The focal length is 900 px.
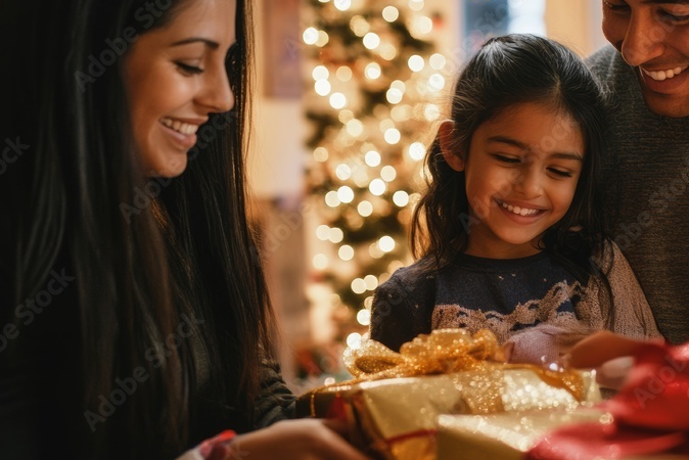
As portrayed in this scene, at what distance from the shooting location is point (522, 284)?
1604mm

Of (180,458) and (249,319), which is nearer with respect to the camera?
(180,458)

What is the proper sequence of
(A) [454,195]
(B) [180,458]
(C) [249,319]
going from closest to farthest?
(B) [180,458]
(C) [249,319]
(A) [454,195]

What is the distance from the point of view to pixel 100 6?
3.78 feet

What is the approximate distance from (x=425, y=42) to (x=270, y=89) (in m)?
1.16

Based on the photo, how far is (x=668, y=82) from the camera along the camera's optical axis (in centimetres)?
148

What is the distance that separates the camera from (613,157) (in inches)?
64.4

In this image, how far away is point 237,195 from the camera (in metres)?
1.47

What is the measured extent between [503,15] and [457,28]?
36cm

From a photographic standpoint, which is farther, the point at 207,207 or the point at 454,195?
the point at 454,195

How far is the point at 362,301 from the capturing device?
4.73 m

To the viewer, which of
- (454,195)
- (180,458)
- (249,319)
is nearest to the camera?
(180,458)

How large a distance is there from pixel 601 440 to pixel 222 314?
2.54 feet

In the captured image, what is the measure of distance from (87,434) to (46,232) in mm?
249

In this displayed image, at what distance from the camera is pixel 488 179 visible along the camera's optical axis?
1.57 m

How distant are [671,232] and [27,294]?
103 cm

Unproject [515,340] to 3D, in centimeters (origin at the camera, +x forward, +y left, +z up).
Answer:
(131, -25, -16)

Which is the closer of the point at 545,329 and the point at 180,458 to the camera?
the point at 180,458

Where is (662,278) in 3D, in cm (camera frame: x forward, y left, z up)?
(152, -55, -8)

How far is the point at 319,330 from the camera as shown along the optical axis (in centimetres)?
558

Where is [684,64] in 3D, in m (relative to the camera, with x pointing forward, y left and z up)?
(1.46, -0.57, 0.27)

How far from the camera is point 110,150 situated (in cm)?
117

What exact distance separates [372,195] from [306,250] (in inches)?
41.7
